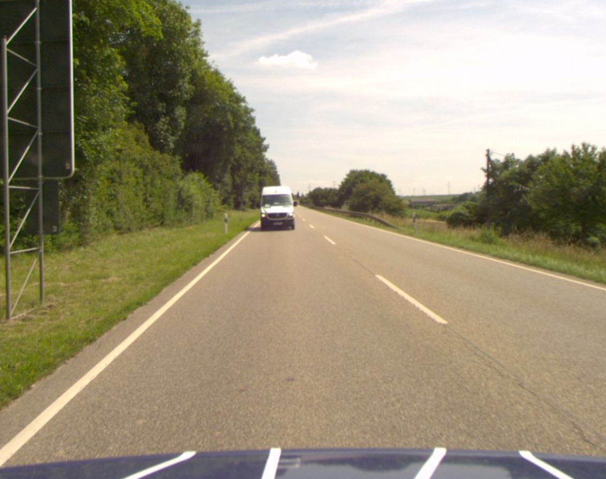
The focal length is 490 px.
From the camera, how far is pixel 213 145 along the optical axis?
148 feet

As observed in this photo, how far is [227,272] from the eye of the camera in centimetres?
1203

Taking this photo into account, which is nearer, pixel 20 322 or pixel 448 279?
pixel 20 322

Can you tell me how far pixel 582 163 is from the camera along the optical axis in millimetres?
38727

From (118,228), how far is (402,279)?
44.7ft

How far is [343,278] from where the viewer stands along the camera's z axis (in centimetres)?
1086

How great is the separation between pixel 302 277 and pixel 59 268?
6.38m

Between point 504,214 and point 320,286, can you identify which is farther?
point 504,214

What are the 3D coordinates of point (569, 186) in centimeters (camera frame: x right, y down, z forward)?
(2021, -414, 3826)

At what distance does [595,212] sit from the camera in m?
37.6

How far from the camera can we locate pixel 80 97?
14.4 metres

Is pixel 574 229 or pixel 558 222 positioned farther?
pixel 574 229

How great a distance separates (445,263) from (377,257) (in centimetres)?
214

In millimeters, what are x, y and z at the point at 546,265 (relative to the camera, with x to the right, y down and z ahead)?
(6729, 703, 14089)

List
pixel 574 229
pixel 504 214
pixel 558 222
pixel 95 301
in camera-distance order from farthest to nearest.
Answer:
pixel 504 214, pixel 574 229, pixel 558 222, pixel 95 301

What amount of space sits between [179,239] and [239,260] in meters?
8.16

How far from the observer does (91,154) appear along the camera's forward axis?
50.0 feet

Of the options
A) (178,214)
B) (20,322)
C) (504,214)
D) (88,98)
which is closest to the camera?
(20,322)

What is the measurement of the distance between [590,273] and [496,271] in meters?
2.92

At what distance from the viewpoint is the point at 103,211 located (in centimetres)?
1833

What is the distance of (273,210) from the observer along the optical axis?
27354 mm

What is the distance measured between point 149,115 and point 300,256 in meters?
16.7

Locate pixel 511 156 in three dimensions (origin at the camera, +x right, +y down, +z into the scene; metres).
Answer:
(22.74, -9.23, 54.60)
